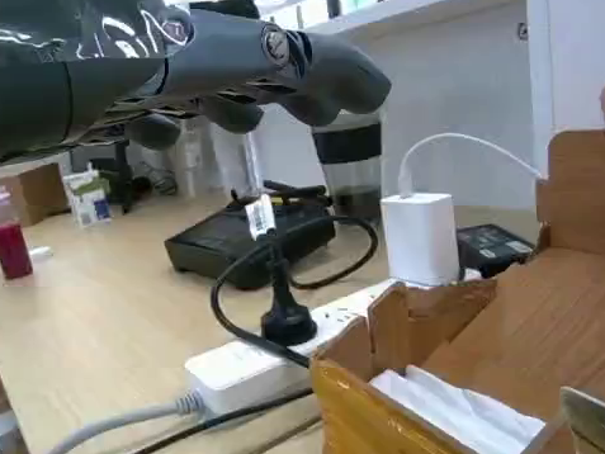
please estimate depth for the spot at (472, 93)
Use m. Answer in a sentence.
The spot at (472, 93) has a depth from the camera of 0.68 m.
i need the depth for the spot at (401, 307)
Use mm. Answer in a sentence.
The depth of the spot at (401, 307) is 260 mm.
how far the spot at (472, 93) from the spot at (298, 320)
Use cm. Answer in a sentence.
The estimated distance from the spot at (298, 320) to the spot at (472, 93) is 44 cm.
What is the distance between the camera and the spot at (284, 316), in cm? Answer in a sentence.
The estimated depth of the spot at (284, 316) from the camera is 35 cm.
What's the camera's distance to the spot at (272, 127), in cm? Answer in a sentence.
In camera coordinates, the spot at (272, 127) has a depth of 103 cm.
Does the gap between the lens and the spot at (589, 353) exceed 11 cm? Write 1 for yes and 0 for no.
1
